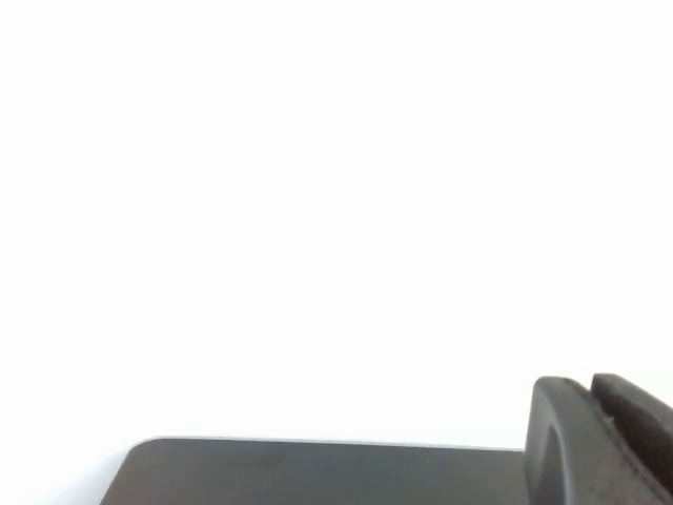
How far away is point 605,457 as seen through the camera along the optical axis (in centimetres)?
8.5

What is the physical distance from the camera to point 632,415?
9.9cm

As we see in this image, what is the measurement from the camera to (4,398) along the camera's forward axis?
0.51m

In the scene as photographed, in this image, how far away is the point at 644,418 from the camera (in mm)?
97

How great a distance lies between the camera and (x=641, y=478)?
0.08 metres

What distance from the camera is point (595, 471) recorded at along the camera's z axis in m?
0.08

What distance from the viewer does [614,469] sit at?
8.2 centimetres

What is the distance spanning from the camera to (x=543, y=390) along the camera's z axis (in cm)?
11.0
